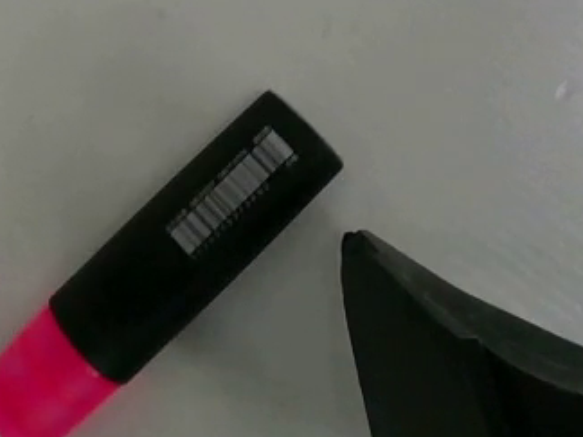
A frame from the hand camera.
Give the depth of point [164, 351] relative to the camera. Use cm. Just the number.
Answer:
17.3
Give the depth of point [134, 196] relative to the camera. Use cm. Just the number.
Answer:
17.1
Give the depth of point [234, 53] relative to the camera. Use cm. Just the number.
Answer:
16.3
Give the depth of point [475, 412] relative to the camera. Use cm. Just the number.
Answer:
8.7
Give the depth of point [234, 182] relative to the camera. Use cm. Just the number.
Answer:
15.2
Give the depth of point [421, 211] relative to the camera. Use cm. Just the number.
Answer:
15.8
